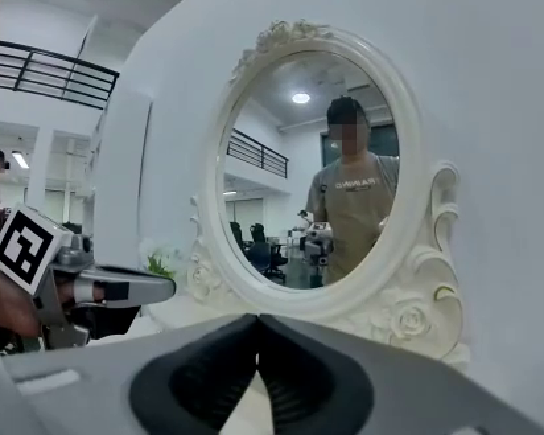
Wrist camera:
depth to pixel column 417, row 307:
251mm.
d_depth(pixel column 170, row 168, pixel column 375, row 232):
450mm.
direct distance pixel column 147, row 176–pixel column 287, row 296:
994mm.
pixel column 375, row 232–pixel column 170, row 168 distance:
788mm.
pixel column 198, row 48 distance to camera:
732mm.
deeper object, pixel column 147, row 176 vs pixel column 287, row 296:
Pixel column 147, row 176.
estimated 3D distance, pixel column 417, row 307 to pixel column 198, row 48:
1187mm.
